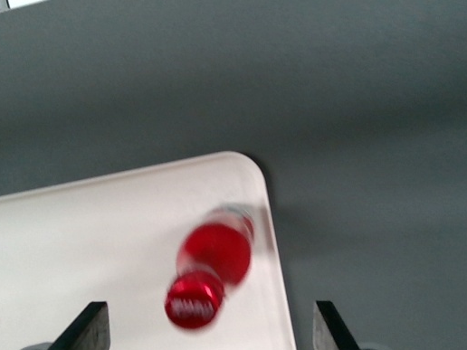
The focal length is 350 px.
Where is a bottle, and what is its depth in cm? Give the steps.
Position in the image: (214, 255)
Edges: (181, 246), (234, 285)
Size in pixels = √((234 - 181)² + (285 - 246)²) = 66 px
Physical size ≈ 4.2 cm
Distance = focal length · physical size / size in pixels = 350 · 4.2 / 66 = 22.3 cm
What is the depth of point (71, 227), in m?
0.354
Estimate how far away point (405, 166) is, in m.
0.328
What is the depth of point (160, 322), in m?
0.353
